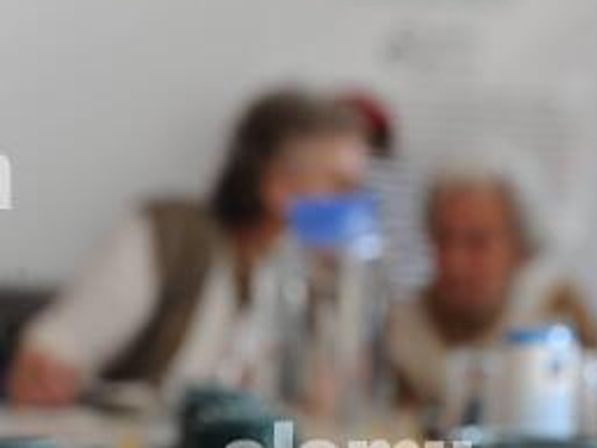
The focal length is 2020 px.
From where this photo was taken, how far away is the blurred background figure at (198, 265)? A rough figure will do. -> ~2.89 metres
